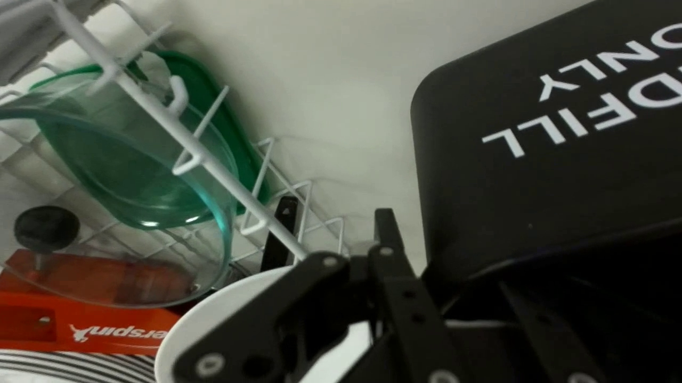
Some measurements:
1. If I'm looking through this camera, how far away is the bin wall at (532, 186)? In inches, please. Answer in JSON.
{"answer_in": 4.9}
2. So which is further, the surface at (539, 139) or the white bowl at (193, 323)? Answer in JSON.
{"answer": "white bowl at (193, 323)"}
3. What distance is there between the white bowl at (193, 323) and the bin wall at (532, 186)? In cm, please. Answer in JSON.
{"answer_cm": 26.9}
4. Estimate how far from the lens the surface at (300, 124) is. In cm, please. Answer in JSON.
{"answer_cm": 26.7}
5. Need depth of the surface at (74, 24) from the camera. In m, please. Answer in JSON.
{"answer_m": 0.130}
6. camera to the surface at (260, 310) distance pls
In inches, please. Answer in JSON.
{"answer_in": 3.8}
